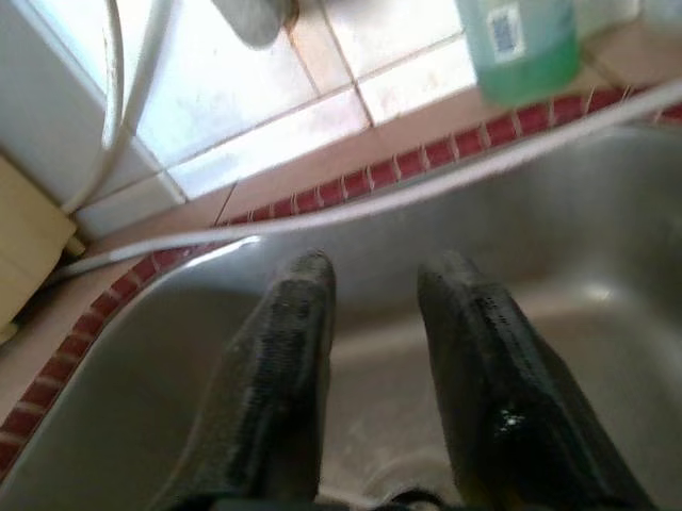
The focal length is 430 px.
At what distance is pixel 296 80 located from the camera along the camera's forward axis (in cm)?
32.5

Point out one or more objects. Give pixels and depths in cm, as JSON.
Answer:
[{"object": "green bottle", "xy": [517, 44], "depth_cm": 24.0}]

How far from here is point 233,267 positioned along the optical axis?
31.8 cm

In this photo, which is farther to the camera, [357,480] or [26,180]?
[26,180]

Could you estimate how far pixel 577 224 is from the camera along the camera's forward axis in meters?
0.26

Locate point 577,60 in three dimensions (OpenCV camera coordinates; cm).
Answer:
(15.2, -11.9, 26.5)

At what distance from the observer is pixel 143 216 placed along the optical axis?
16.21 inches

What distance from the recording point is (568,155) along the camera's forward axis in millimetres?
233

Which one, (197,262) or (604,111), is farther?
(197,262)

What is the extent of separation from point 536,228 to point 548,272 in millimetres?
42

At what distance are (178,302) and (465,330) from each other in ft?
1.01

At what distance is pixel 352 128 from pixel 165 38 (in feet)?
0.51

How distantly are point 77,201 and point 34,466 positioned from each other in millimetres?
238

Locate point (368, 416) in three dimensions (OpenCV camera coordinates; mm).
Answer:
(24, 133, 330)

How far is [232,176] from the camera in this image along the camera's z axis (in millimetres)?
380

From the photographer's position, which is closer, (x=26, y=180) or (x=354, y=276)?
(x=354, y=276)

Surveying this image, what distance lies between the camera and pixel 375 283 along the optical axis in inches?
12.39

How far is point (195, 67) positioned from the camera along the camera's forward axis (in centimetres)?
32.5
